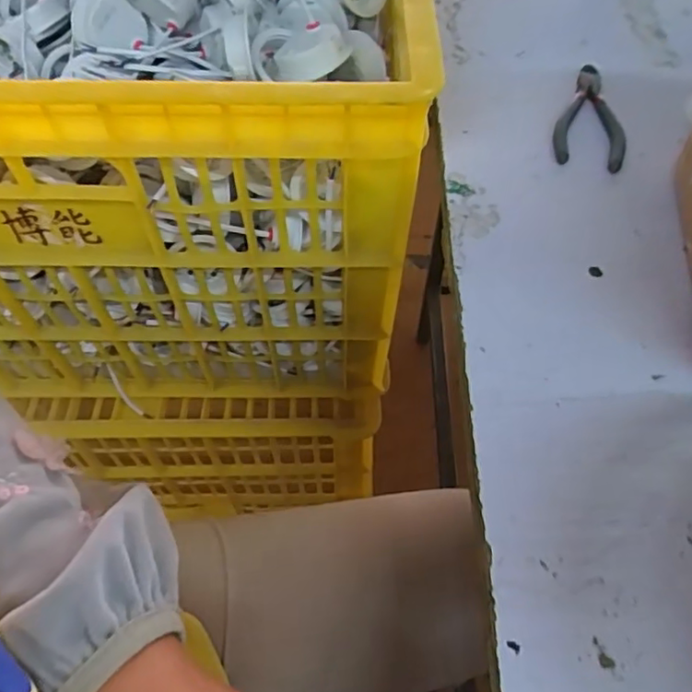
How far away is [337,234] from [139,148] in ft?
0.600

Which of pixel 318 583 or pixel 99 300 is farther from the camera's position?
pixel 99 300

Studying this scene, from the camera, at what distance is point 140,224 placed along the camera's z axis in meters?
0.491

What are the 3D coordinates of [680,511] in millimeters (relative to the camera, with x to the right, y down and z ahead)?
(167, 83, 294)

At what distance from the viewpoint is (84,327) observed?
631 mm

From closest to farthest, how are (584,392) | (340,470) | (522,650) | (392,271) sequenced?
(522,650) < (584,392) < (392,271) < (340,470)

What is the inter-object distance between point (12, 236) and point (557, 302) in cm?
45.4

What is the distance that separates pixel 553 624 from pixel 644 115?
0.393 meters

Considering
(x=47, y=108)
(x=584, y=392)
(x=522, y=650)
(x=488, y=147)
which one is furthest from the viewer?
(x=488, y=147)

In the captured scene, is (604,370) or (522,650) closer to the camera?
(522,650)

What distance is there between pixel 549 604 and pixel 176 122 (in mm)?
378

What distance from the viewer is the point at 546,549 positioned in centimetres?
28.1

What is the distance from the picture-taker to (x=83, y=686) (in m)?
0.203

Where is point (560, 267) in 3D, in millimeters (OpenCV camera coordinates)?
(140, -51, 381)

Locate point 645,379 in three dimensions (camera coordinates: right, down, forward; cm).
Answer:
(17.1, 1.9, 33.4)

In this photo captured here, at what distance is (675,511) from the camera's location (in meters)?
0.294

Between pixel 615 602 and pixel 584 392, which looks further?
pixel 584 392

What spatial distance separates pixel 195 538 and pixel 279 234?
26.1 cm

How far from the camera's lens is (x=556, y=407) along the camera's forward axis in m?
0.326

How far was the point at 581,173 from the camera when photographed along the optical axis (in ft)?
1.408

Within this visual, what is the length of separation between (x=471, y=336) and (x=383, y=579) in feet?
0.664

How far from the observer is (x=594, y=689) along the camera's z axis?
251 millimetres

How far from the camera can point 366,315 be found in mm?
600
